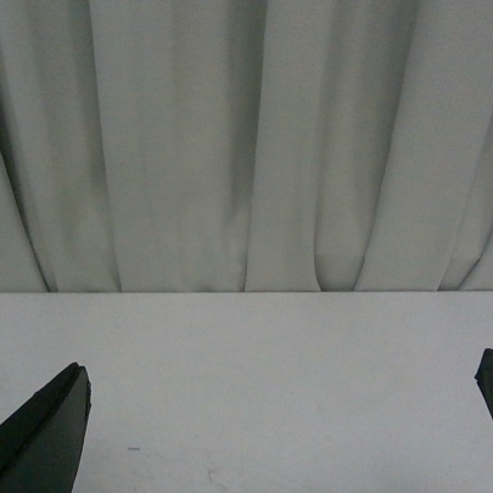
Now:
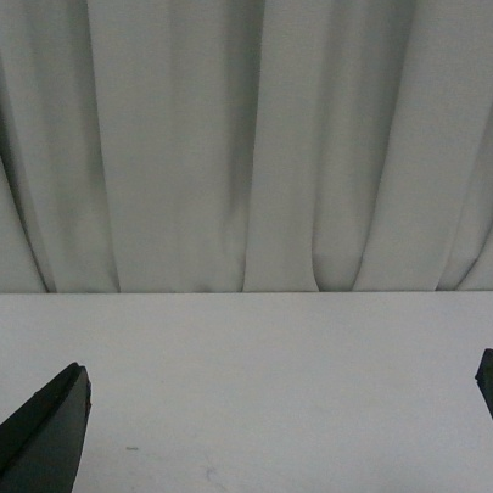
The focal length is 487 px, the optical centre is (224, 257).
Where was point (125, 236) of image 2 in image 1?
[127, 236]
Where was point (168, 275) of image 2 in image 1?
[169, 275]
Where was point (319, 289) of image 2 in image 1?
[321, 288]
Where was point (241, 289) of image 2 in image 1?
[243, 288]
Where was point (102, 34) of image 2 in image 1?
[104, 33]
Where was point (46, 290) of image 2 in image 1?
[47, 289]
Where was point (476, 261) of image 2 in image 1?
[478, 261]
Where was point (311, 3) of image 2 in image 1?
[314, 2]
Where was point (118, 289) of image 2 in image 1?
[120, 288]
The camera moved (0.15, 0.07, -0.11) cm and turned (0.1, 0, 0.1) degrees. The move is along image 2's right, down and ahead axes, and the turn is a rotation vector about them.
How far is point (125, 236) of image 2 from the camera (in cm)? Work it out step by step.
In image 1: (127, 236)
Lens distortion: small
With the camera's turn undone = (127, 236) rotated by (-0.1, 0, -0.1) degrees = (127, 237)
Shift in x = 127 − 125 = 2 px, too small to triangulate
Estimated depth ≈ 51.6 cm
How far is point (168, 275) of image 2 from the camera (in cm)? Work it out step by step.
In image 1: (169, 275)
Lens distortion: small
With the camera's turn undone = (169, 275) rotated by (-0.1, 0, -0.1) degrees = (169, 276)
Shift in x = 169 − 168 = 1 px, too small to triangulate
Estimated depth ≈ 55.7 cm
